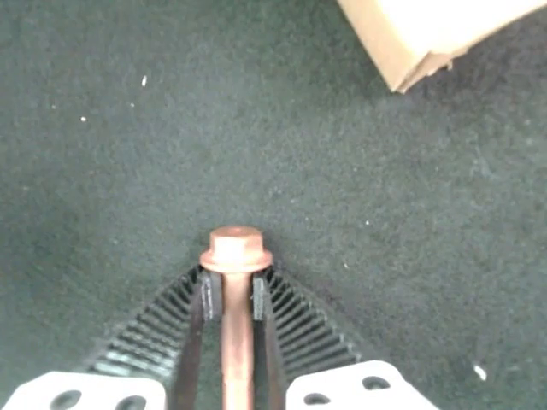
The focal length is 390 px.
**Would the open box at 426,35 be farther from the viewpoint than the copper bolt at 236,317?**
No

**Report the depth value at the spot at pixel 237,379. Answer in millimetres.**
134 millimetres

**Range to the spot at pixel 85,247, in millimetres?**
144 millimetres

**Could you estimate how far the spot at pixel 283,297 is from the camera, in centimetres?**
10.5 centimetres

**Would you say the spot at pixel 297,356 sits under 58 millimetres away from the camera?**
No

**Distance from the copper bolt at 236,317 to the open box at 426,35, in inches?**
3.6 inches

